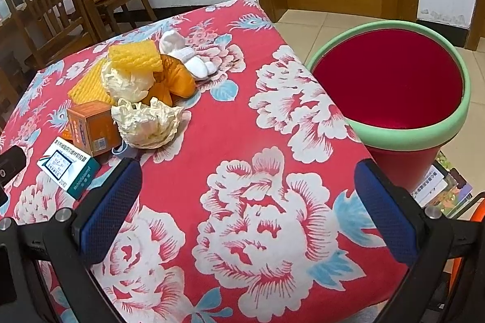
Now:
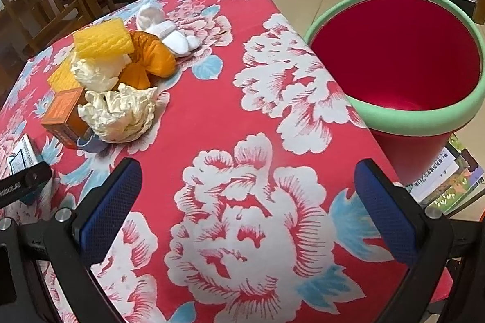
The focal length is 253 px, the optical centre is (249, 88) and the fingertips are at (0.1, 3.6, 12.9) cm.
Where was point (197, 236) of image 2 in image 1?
[222, 230]
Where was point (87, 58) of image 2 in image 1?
[121, 68]
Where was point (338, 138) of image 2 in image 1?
[338, 150]
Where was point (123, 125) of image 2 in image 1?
[147, 133]
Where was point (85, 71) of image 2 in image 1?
[119, 79]
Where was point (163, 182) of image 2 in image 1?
[190, 186]
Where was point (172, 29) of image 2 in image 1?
[192, 54]
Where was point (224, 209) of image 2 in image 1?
[245, 208]
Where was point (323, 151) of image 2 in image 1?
[326, 161]
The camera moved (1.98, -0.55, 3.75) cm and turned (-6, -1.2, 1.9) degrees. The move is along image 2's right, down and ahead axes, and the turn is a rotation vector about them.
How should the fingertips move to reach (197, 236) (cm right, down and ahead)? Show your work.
Match in image 1: (222, 230)
Lens distortion: large, but it mostly cancels out here
Corrected for the turn = (222, 230) rotated by (6, 1.2, -1.9) degrees = (233, 197)
Disparity in y = 197 - 236 = -39 px
Pixels from centre = 197 - 88 = 109 px
Depth = (focal length · move down - pixels from centre · move ahead) / disparity = (253 · (-0.55) - 109 · 3.75) / (-39) = (-139.15 - 408.75) / (-39) = -547.9 / (-39) = 14.0 cm
Right of the camera ≈ -3.4 cm
Down from the camera ≈ 9.5 cm
From the fingertips = (right, down, depth) - fingertips = (-3.4, 9.5, 14.0) - (0.1, 3.6, 12.9) = (-3.5, 5.9, 1.1) cm
If I closed now, would that point be between the fingertips? no
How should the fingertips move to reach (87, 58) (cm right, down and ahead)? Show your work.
Match in image 1: (121, 68)
Lens distortion: too large to triangulate
Estimated depth ≈ 19.0 cm
Right of the camera ≈ -14.4 cm
Down from the camera ≈ -2.7 cm
From the fingertips = (right, down, depth) - fingertips = (-14.4, -2.7, 19.0) - (0.1, 3.6, 12.9) = (-14.5, -6.3, 6.1) cm
If I closed now, would that point be between the fingertips? no
